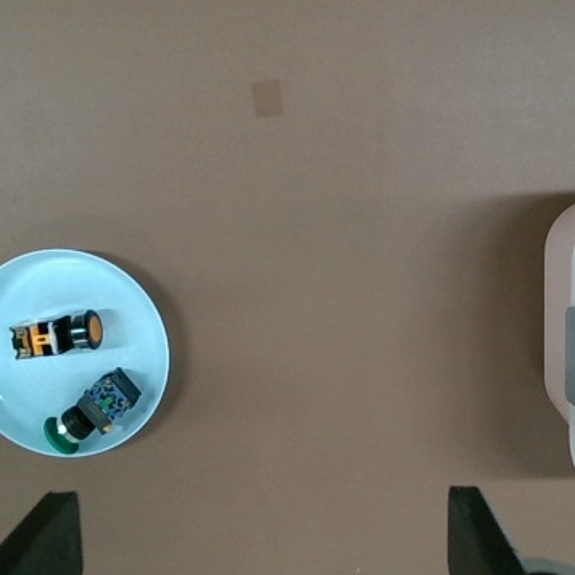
What left-right shift would put the TCP in line with the plate seen at [47, 282] (metres)?
Answer:
0.22 to the left
Need depth of the plate seen at [47, 282] from the camera. Give it in metres.
Answer:
0.55
Figure out if the end effector must move up or down in its own image frame to point at the plate seen at [47, 282].
Answer:
up
